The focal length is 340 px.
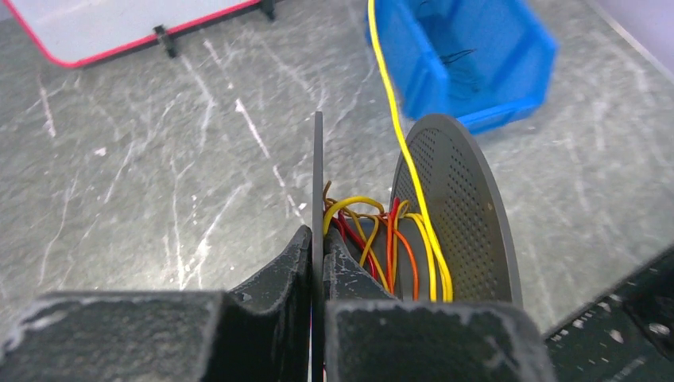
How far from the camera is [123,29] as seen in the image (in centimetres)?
44.4

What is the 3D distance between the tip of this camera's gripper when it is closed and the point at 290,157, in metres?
0.297

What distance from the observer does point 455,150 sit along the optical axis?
15.9 centimetres

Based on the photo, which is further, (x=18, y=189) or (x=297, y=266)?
(x=18, y=189)

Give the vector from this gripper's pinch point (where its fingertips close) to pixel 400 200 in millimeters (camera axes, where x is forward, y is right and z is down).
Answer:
(70, 47, -13)

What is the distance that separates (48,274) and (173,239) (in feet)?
0.433

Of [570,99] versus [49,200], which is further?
[570,99]

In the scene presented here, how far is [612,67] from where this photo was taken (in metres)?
0.525

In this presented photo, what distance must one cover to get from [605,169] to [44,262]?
0.693 metres

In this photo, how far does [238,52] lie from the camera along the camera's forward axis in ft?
1.610

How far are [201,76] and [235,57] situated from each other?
0.181 ft

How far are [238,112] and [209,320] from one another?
1.487ft

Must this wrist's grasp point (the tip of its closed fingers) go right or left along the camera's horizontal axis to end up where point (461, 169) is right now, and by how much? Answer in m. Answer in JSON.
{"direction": "right", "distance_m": 0.062}

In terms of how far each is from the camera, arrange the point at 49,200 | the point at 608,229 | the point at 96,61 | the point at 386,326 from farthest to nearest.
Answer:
the point at 96,61 → the point at 608,229 → the point at 49,200 → the point at 386,326

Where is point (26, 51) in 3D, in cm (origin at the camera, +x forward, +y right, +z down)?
(47.1, -42.9, -19.6)

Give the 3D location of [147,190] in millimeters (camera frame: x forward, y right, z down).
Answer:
(407, -225, -3)

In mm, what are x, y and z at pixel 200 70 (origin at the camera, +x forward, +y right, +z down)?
(476, -189, -171)

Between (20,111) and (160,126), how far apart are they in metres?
0.180

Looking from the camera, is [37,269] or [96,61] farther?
[96,61]

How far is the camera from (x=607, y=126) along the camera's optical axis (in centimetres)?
48.2

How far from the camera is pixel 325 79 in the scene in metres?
0.483

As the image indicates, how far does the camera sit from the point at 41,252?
373mm

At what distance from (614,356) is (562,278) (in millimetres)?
91

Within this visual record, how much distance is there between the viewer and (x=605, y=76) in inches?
20.37

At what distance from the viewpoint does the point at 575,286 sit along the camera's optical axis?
1.297ft

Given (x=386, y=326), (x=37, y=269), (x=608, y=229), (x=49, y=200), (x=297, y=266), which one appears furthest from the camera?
(x=608, y=229)

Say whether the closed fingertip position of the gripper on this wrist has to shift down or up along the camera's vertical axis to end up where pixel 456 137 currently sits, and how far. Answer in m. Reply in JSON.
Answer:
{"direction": "up", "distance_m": 0.043}
